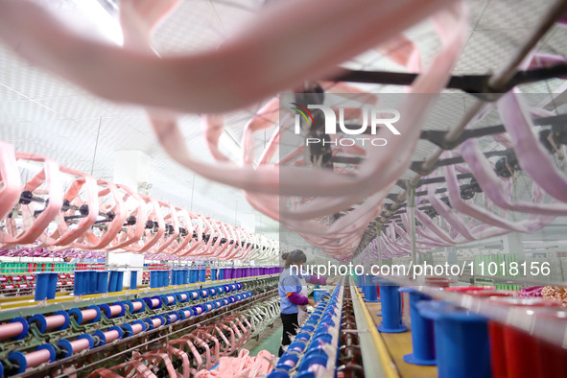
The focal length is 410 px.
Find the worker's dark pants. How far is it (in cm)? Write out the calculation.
Location: (288, 329)
Opposite edges: (280, 356), (292, 314)
Size in the image = sqrt((292 - 280)**2 + (356 - 314)**2) = 44 px
True size ~ 53.0 cm
Depth = focal length * true size / size in the image = 410 * 53.0 / 44 = 493.9 cm
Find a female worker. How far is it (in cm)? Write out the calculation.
Location: (295, 295)
Opposite edges: (280, 356), (300, 250)
Size in the image = sqrt((300 - 280)**2 + (356 - 250)**2) = 108 px
True size ~ 128.6 cm
Depth = focal length * true size / size in the image = 410 * 128.6 / 108 = 488.2 cm
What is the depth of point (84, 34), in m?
1.182
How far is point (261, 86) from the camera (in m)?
1.188
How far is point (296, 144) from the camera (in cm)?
194.0
